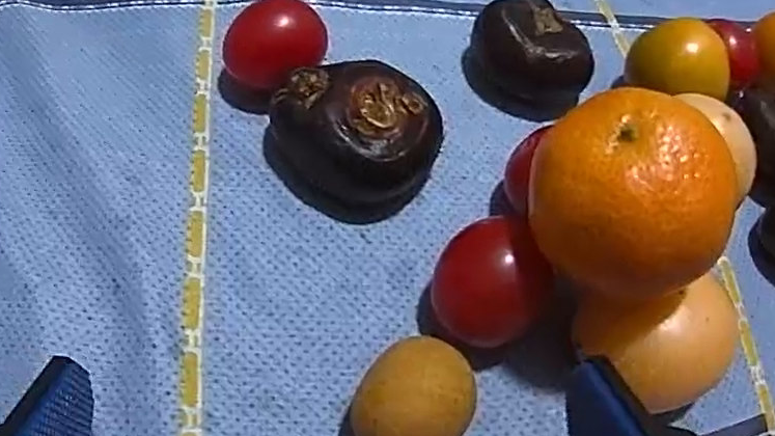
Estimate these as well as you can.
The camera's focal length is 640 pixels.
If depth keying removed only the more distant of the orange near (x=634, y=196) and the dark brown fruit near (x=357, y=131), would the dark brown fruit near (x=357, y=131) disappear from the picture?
Yes
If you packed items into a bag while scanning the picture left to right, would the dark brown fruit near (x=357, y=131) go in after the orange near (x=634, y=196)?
No
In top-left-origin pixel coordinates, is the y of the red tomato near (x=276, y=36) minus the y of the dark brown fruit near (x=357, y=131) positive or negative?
Negative
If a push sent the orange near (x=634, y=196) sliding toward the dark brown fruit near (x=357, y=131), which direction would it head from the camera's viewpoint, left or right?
Left
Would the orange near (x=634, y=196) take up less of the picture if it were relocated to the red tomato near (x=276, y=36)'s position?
Yes
